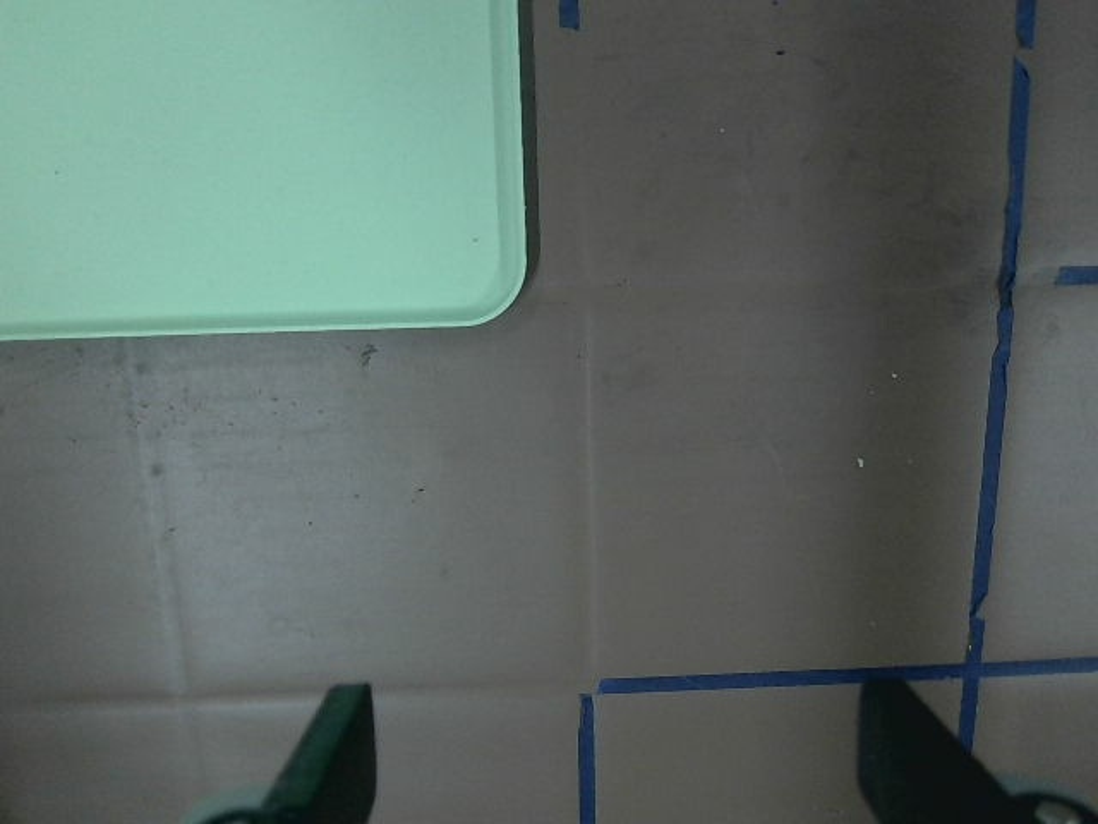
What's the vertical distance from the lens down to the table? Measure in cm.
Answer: ~43.7 centimeters
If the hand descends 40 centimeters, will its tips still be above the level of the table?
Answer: no
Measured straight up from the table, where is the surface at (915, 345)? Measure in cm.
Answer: ~0.0 centimeters
